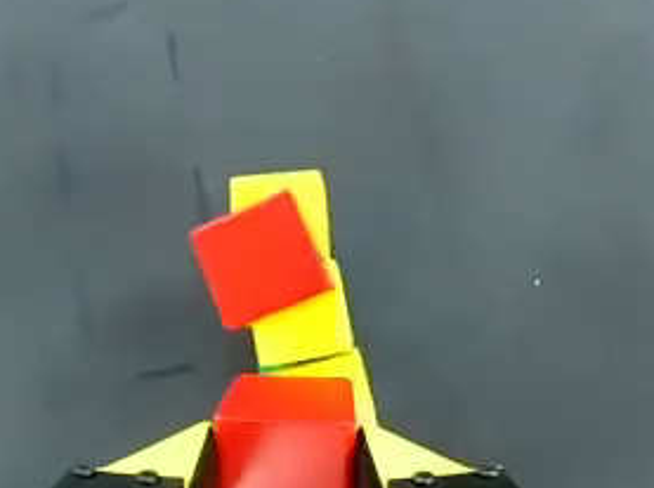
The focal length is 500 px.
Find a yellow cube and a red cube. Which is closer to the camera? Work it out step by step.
Yellow cube: pixel (350, 359), depth ~ 15.6 cm
Red cube: pixel (256, 253), depth ~ 13.3 cm
Compare the depths: 13.3 < 15.6
Closer to the camera: red cube
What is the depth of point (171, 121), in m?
0.27
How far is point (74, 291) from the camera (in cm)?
26.8
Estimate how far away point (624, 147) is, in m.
0.23
